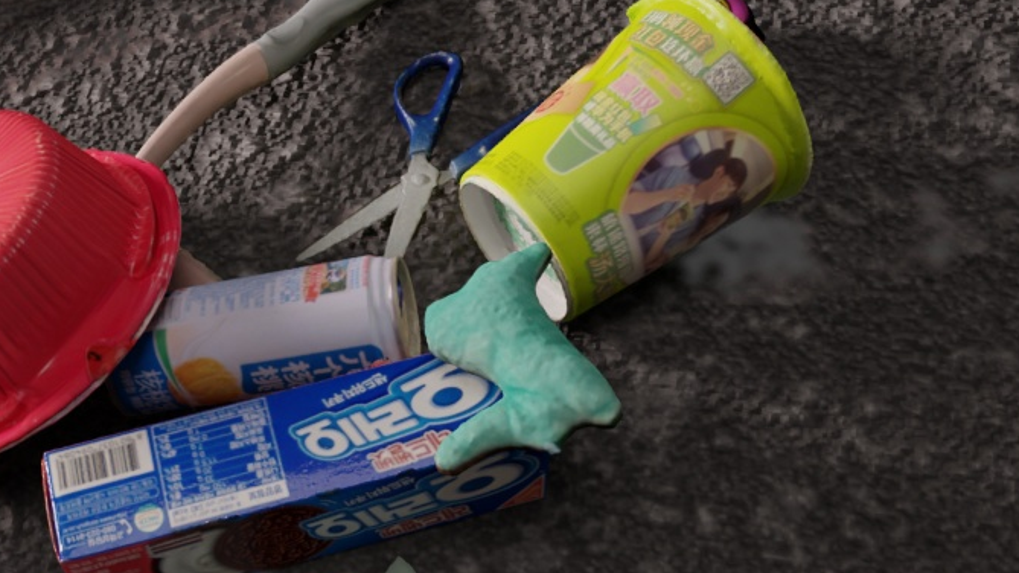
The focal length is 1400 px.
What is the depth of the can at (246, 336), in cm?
61.4
